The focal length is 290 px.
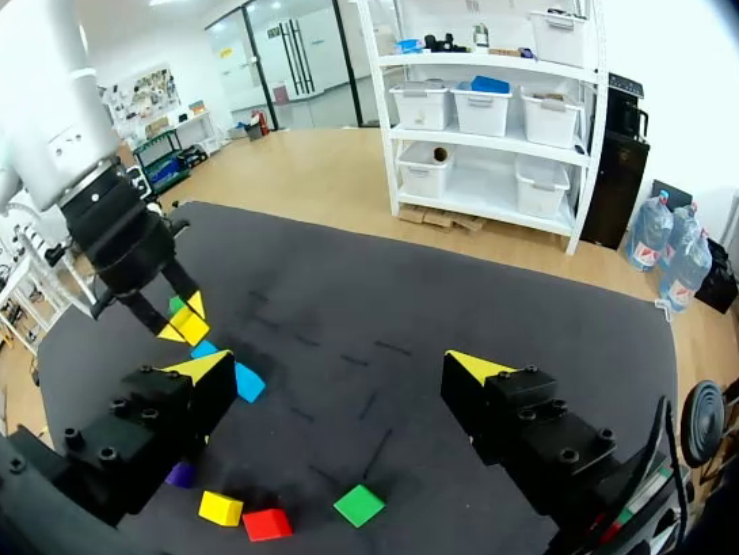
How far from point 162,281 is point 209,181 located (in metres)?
2.965

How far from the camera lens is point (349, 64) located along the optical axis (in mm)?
2645

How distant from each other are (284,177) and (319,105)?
151.7cm

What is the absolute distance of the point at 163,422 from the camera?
54 mm

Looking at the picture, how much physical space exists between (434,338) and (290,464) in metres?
0.213

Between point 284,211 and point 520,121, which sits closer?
point 520,121

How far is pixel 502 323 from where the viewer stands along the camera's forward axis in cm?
32.5

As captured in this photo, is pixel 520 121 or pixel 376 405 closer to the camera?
pixel 376 405

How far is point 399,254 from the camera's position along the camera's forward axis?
439 mm

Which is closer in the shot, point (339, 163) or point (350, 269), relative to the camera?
point (350, 269)

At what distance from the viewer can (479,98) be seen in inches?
41.78

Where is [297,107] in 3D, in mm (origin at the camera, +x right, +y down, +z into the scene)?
(-968, -2339, 3377)

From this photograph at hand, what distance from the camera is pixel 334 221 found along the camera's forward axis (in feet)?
6.084

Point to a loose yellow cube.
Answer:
(221,508)

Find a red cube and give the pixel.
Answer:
[266,524]

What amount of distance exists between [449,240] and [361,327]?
131.9 cm

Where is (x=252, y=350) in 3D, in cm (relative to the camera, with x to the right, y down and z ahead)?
(-15.0, 9.8, 34.4)

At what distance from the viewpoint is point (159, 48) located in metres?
2.099

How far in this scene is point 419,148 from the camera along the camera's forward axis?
1525 millimetres
